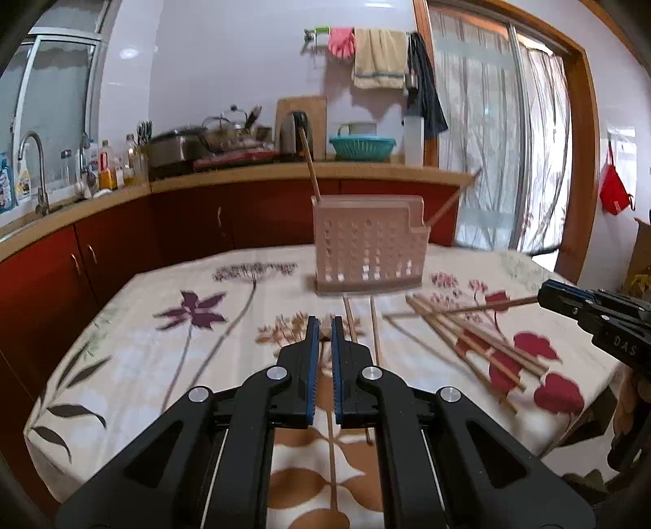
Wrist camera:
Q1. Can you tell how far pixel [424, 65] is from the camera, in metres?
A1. 0.850 m

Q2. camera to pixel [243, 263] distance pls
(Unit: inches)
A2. 20.7 in

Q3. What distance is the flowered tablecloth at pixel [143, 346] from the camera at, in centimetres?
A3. 26.2 cm

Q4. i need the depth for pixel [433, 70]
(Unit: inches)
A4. 33.8 in

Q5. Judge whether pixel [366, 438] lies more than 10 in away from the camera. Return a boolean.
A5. false

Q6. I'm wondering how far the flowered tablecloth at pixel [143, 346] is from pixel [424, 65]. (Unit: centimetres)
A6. 140.7 cm

